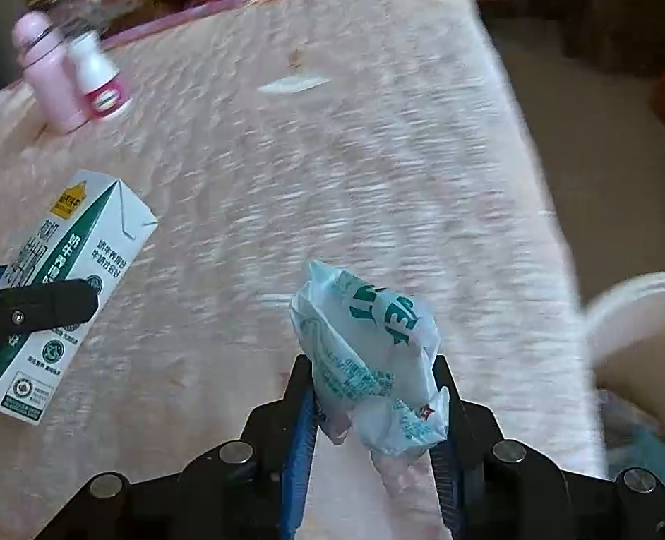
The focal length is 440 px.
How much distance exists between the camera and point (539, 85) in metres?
1.083

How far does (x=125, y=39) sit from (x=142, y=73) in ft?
0.866

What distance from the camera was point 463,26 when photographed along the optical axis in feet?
1.393

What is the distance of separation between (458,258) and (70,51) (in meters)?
0.469

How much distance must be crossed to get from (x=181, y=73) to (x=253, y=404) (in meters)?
0.447

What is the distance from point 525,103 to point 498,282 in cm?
103.9

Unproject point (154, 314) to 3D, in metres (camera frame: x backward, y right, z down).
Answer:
(-0.255, -0.111, 0.028)

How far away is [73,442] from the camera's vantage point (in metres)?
0.209

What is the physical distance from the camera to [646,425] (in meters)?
0.374

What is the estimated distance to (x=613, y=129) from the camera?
0.915 meters

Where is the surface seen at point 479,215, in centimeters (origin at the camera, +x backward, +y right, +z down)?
(-24.9, 8.8, -3.2)

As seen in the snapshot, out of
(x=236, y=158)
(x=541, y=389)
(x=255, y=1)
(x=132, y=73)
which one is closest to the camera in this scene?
(x=541, y=389)

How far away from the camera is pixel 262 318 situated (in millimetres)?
237

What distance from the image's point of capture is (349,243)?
25.7cm

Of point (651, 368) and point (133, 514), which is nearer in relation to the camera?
point (133, 514)

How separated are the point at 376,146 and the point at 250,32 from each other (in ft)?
1.150

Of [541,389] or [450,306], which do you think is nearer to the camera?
[541,389]

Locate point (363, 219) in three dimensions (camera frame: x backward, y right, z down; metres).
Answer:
(-0.266, 0.019, -0.031)

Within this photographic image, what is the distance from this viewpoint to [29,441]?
0.214m

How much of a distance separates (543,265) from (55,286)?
0.779ft

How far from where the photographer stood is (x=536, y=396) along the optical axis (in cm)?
17.8

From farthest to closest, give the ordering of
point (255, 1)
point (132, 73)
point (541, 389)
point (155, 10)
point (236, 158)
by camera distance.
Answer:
point (155, 10), point (255, 1), point (132, 73), point (236, 158), point (541, 389)

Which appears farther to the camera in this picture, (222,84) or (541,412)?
(222,84)
